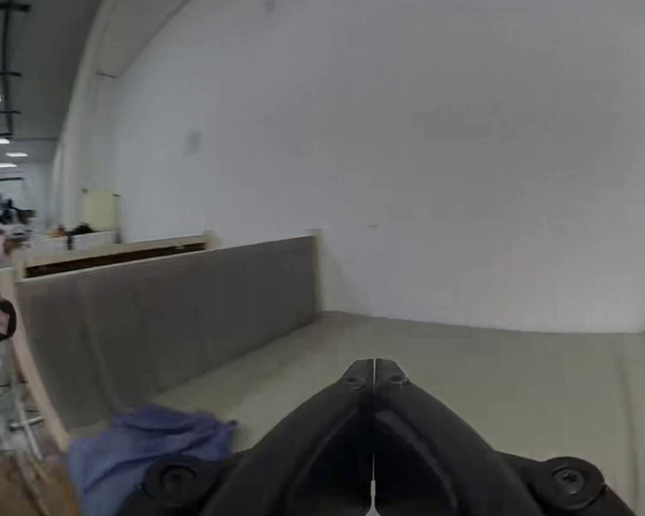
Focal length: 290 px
> How far does the camera sit from pixel <513, 262>?
about 33.8 inches
> how far away is pixel <520, 418> from the camera in this shot
about 17.8 inches
> How long would a straight line from pixel <518, 316> to pixel <210, 125> be?
about 82.1 inches
> Checking: how far is pixel <210, 125> from my camera right now?
about 69.4 inches
> Tell which is farther away: pixel <518, 316> or pixel <529, 388>.
pixel <518, 316>
